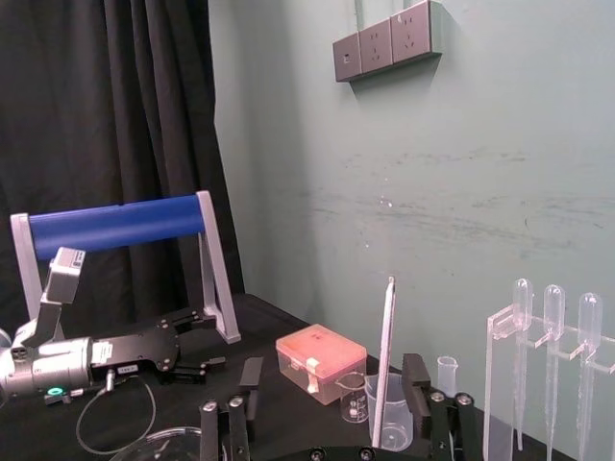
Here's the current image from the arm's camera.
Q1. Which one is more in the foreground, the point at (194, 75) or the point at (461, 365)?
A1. the point at (461, 365)

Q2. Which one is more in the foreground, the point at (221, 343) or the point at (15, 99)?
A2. the point at (221, 343)

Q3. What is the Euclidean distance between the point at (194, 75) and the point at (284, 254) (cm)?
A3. 62.7 centimetres

